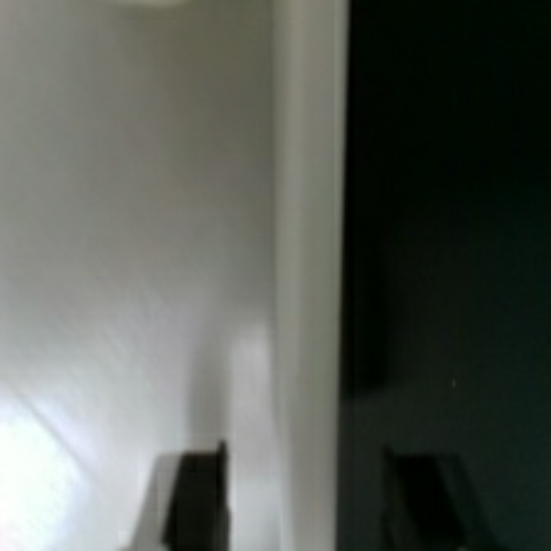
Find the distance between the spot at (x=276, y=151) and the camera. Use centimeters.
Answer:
7.7
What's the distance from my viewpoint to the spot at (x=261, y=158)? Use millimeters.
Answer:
80
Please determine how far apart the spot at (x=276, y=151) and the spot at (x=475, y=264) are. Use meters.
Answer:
0.053
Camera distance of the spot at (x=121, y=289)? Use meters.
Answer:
0.082
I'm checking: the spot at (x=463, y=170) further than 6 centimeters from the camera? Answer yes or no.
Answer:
yes
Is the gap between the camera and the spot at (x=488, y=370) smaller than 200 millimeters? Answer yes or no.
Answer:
yes
